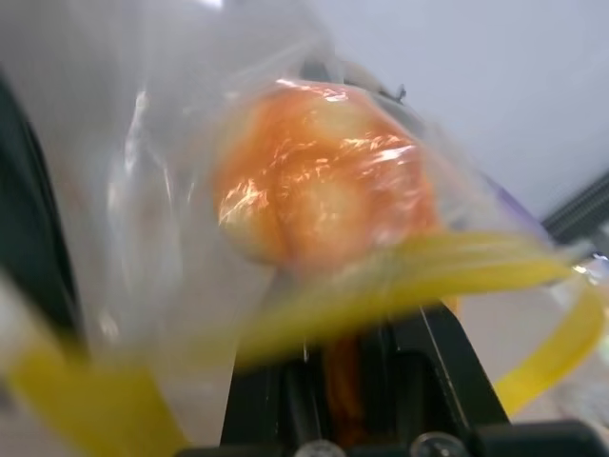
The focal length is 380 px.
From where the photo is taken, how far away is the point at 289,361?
0.225 feet

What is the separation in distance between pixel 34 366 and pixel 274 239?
66 mm

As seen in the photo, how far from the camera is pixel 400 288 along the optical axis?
0.258 ft

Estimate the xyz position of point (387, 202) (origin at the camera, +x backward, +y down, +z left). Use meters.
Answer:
(-0.082, -0.006, -0.019)

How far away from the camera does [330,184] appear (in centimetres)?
8.0

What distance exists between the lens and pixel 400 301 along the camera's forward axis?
0.249ft

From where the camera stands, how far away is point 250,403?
61 mm

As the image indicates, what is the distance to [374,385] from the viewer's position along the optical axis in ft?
0.216

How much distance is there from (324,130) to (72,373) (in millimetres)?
84

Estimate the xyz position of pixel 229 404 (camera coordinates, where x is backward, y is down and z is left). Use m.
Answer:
(-0.062, 0.029, 0.012)

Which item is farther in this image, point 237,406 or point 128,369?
point 128,369

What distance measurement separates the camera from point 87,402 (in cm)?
8.5

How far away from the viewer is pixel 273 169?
0.081 metres

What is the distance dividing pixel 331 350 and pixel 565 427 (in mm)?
37

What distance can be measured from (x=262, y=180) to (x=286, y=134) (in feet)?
0.038

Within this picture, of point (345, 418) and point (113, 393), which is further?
point (113, 393)
